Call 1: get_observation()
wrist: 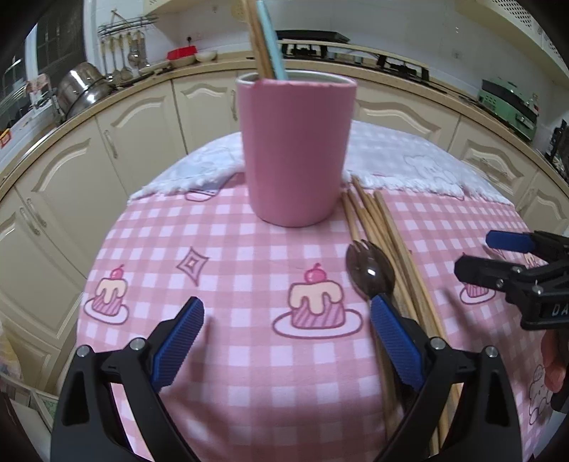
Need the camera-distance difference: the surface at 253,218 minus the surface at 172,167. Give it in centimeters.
Around -5.6 cm
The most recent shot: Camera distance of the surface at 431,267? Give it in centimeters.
Around 14.9 cm
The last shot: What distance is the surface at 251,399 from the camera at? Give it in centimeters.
Around 9.3 cm
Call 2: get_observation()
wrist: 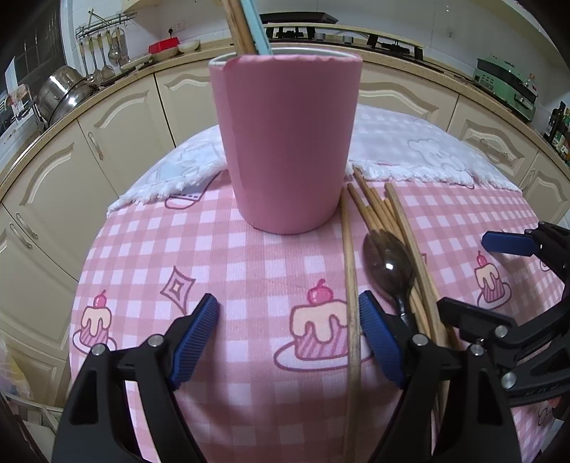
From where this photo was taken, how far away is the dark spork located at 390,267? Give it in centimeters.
Around 11.6 cm
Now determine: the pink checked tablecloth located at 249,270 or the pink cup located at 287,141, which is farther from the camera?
The pink checked tablecloth
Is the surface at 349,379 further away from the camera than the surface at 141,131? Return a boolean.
False
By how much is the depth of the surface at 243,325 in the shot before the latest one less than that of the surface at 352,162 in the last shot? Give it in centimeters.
6.3 cm
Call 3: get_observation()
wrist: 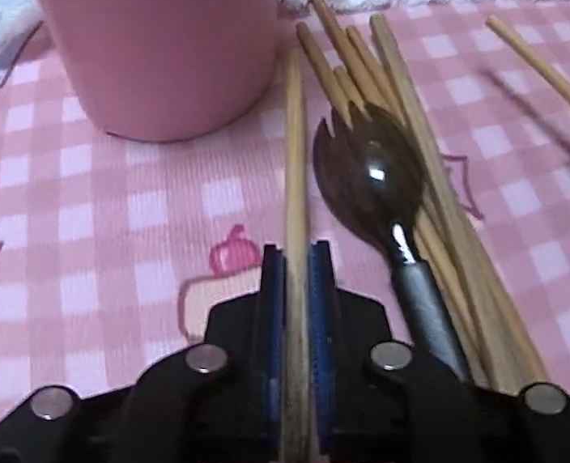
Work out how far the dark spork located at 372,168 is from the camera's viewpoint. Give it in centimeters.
Around 14.9 cm
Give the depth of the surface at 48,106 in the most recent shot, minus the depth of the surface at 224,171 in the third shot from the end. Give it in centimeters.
-4.2 cm
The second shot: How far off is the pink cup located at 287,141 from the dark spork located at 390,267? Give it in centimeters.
Around 8.8 cm
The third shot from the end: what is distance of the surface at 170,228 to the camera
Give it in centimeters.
Around 17.2 cm
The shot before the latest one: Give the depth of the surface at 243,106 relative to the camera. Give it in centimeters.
Around 8.0 cm
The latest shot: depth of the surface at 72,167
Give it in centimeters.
Around 16.0 cm
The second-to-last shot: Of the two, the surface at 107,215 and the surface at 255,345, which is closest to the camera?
The surface at 255,345
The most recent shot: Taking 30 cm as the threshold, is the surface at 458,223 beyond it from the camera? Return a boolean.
False
